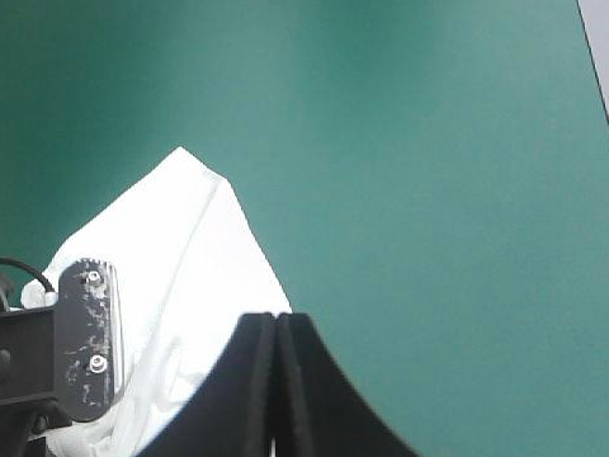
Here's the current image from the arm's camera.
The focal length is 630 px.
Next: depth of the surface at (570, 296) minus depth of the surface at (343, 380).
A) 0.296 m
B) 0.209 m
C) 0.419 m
C) 0.419 m
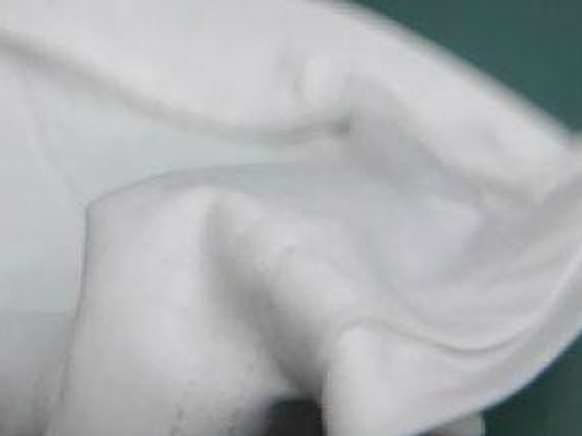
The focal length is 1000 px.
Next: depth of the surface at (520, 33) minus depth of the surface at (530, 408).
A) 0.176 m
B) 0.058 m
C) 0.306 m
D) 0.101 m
D) 0.101 m
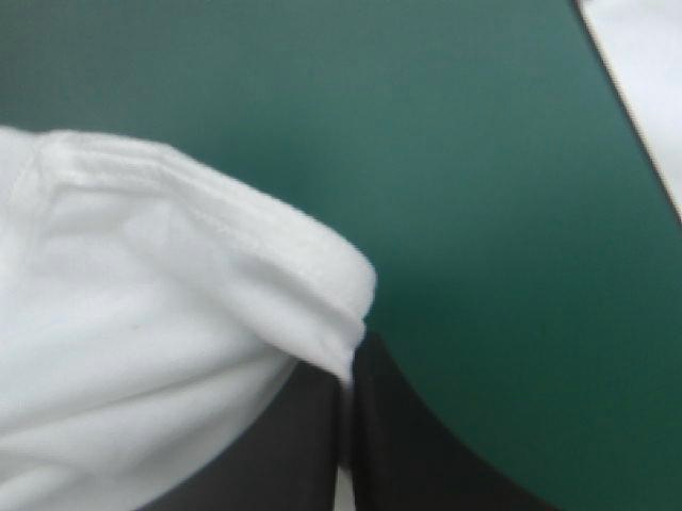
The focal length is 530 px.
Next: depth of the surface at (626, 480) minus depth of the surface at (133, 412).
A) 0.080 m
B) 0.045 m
B) 0.045 m
